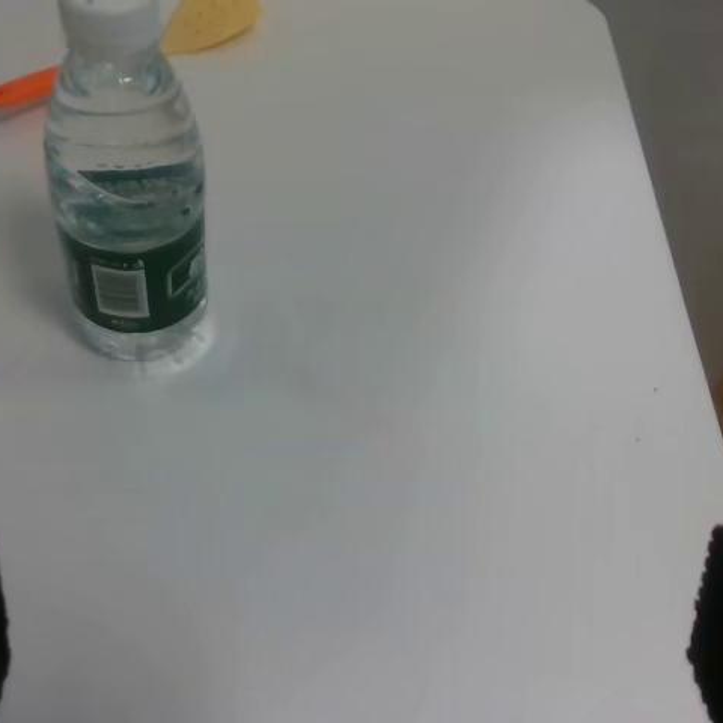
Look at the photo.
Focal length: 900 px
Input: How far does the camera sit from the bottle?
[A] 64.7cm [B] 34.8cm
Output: B
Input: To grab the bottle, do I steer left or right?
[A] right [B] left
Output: B
